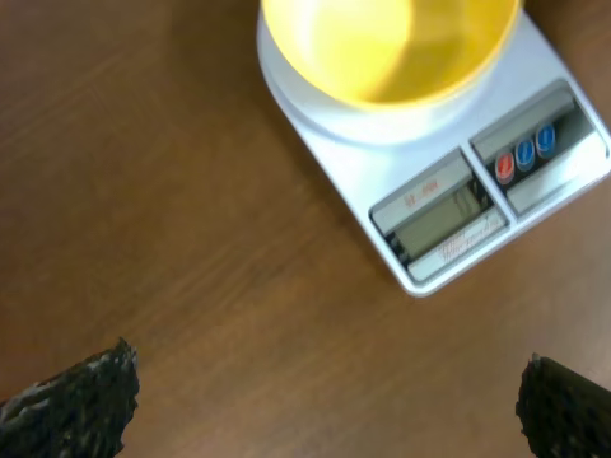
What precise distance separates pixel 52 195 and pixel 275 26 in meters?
0.207

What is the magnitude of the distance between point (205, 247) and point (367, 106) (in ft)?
0.496

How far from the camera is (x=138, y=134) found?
0.294 metres

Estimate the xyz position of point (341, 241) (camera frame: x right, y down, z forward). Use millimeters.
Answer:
(24, 8, 270)

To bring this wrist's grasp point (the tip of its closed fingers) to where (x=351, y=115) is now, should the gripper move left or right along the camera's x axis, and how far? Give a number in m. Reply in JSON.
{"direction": "right", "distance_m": 0.020}

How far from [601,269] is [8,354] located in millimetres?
401

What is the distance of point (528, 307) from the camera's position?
0.250 metres

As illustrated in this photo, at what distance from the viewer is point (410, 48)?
228 millimetres

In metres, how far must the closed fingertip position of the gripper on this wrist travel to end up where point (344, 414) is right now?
0.191

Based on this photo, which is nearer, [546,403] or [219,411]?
[546,403]

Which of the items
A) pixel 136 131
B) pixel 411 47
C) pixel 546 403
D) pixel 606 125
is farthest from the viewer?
pixel 136 131

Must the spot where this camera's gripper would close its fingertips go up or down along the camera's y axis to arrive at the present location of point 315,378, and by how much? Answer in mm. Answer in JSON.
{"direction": "down", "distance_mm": 63}

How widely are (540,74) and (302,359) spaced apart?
0.752 feet

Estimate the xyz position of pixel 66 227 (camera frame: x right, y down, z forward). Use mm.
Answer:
(-165, -1, 299)

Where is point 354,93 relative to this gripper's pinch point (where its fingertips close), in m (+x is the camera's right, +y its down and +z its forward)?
(0.021, -0.110, 0.134)

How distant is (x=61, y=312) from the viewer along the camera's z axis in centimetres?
29.6

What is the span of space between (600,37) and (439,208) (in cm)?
15.7

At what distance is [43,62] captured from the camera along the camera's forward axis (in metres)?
0.308

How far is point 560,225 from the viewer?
0.250m

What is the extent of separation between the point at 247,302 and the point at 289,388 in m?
0.063

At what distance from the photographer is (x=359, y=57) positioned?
23.2cm

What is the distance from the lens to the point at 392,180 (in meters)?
0.244

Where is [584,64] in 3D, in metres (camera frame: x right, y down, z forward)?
(0.180, -0.107, 0.252)

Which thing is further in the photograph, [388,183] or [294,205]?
[294,205]

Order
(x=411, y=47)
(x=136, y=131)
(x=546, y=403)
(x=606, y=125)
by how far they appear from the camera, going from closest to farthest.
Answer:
(x=546, y=403) < (x=411, y=47) < (x=606, y=125) < (x=136, y=131)

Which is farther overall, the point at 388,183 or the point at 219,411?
the point at 219,411

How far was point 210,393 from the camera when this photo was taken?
0.911 ft
